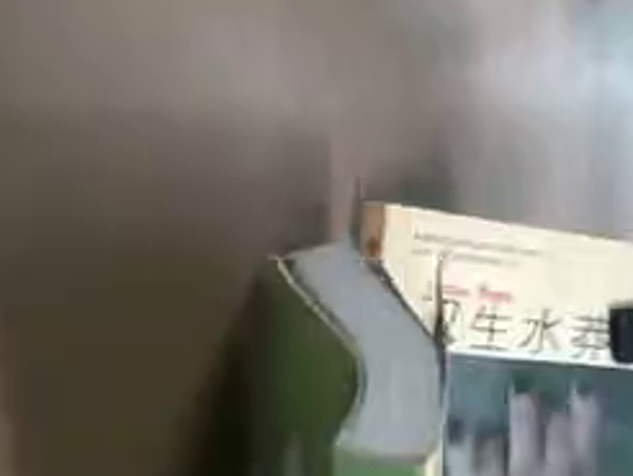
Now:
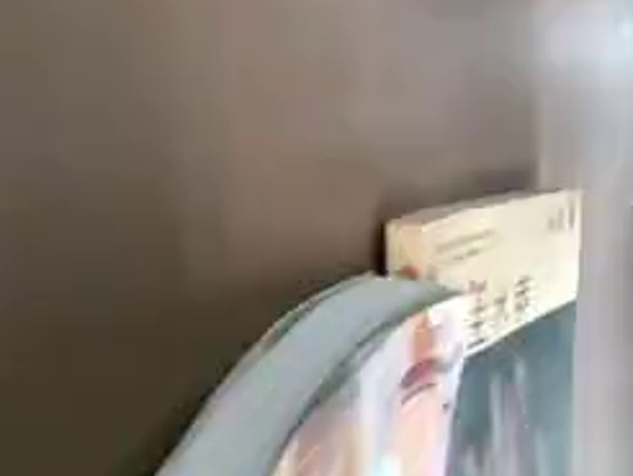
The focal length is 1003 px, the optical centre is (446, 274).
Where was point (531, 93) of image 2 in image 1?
[476, 146]
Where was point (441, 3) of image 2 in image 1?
[375, 68]
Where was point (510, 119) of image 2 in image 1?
[452, 172]
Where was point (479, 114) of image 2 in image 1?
[417, 169]
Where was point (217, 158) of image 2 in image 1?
[134, 222]
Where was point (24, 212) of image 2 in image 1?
out of view
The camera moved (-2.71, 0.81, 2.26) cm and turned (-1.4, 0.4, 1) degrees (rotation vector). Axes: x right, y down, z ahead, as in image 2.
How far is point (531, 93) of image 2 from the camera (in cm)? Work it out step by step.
In image 1: (476, 146)
Lens distortion: small
With the camera's turn undone = (476, 146) rotated by (1.4, -0.4, -1) degrees = (467, 121)
Disparity in x = 467 - 531 = -64 px
Pixels from centre = 467 - 446 = 21 px
Depth = (focal length * move right - pixels from centre * move ahead) / disparity = (1003 * (-2.71) - 21 * 2.26) / (-64) = (-2718.13 - 47.46) / (-64) = -2765.59 / (-64) = 43.2 cm
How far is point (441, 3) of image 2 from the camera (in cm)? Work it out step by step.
In image 1: (375, 68)
Lens distortion: small
With the camera's turn undone = (375, 68) rotated by (1.4, -0.4, -1) degrees = (364, 44)
Disparity in x = 364 - 441 = -77 px
Pixels from centre = 364 - 446 = -82 px
Depth = (focal length * move right - pixels from centre * move ahead) / disparity = (1003 * (-2.71) - (-82) * 2.26) / (-77) = (-2718.13 - (-185.32)) / (-77) = -2532.81 / (-77) = 32.9 cm
